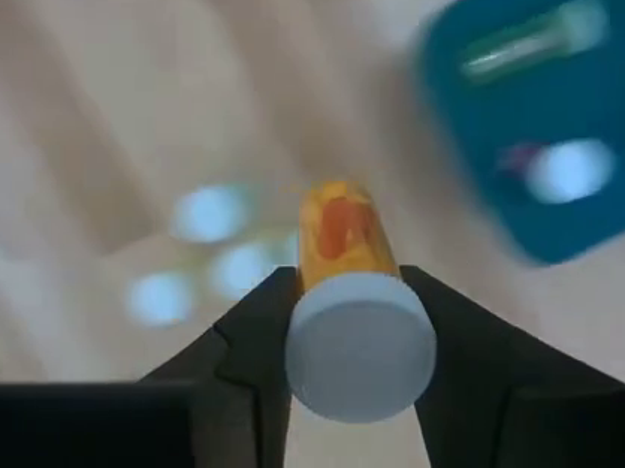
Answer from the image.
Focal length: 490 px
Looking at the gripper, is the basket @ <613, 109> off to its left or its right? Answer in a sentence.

The basket @ <613, 109> is positioned to the gripper's right.

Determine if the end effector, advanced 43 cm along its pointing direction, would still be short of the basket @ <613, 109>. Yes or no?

no

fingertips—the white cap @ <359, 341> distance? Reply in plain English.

Straight-line range from the fingertips to the white cap @ <359, 341>: 3.4 cm.

